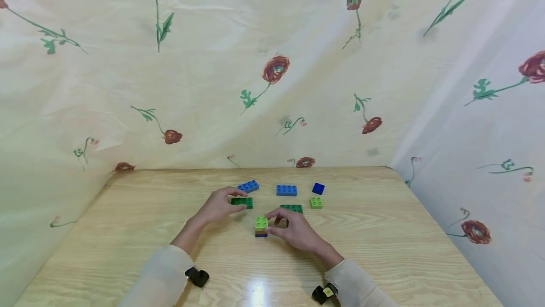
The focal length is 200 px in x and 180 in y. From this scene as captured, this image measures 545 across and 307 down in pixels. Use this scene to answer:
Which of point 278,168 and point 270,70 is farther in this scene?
point 278,168

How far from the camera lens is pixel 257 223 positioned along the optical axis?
49.3cm

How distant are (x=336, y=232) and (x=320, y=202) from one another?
96 mm

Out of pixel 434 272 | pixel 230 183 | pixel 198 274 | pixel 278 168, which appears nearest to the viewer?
pixel 198 274

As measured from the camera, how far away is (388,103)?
564 millimetres

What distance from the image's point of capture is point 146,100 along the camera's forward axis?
1.726ft

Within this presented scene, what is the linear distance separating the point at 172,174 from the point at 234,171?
217mm

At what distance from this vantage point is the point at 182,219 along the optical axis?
56.3 cm

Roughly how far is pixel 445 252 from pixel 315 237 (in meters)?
0.34

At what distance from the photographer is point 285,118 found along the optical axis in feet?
1.93

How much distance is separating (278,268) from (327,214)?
0.694ft

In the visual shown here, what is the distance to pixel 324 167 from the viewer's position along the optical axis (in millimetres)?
751

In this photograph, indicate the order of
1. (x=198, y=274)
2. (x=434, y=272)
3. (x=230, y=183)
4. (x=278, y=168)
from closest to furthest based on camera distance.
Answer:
(x=198, y=274)
(x=434, y=272)
(x=230, y=183)
(x=278, y=168)

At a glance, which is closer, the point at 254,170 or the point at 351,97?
the point at 351,97

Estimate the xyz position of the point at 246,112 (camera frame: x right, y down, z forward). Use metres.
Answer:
(-0.054, -0.127, 0.562)

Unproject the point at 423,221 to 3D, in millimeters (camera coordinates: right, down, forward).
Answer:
(441, 210, 562)

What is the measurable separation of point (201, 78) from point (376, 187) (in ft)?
2.05

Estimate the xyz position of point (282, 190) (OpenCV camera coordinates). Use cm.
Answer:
(5.3, 12.9, 63.4)

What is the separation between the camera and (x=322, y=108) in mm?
575

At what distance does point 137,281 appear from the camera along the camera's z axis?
369mm

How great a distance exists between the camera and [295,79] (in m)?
0.50

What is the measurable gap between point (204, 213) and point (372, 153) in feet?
1.92

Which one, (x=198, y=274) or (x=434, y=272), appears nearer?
(x=198, y=274)
